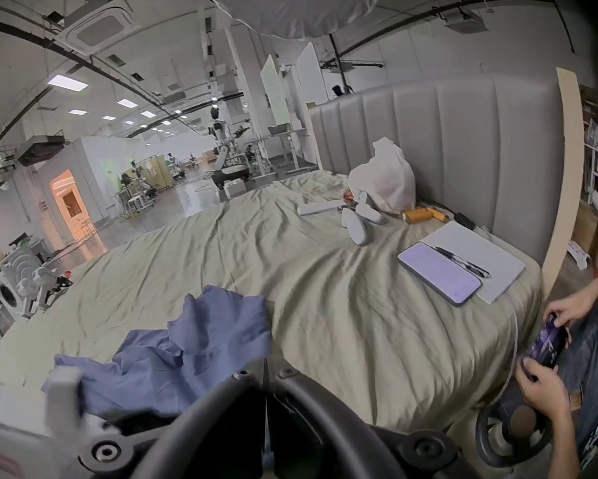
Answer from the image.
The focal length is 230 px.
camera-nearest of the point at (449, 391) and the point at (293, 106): the point at (449, 391)
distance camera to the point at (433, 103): 44.7cm
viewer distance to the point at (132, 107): 504.7cm
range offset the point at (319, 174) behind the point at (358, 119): 38.1cm
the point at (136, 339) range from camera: 33.9cm
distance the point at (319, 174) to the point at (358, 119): 41.5cm
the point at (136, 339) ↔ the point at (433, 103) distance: 86.6cm
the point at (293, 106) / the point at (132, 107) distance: 555.2cm
